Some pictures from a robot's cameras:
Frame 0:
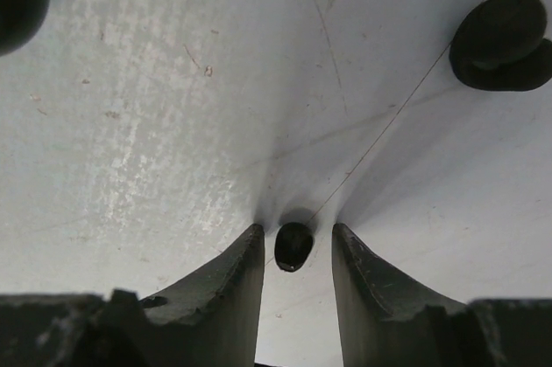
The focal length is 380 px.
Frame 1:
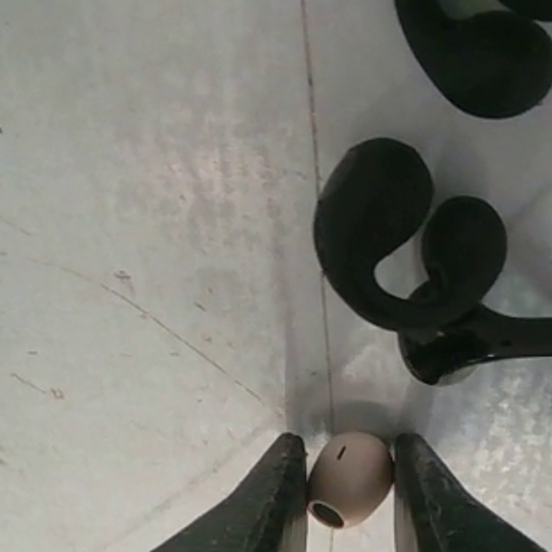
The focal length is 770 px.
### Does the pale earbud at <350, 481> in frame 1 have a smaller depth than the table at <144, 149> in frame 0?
Nope.

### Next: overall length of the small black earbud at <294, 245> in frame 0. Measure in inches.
0.8 inches.

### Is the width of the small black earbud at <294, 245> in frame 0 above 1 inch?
Nope.

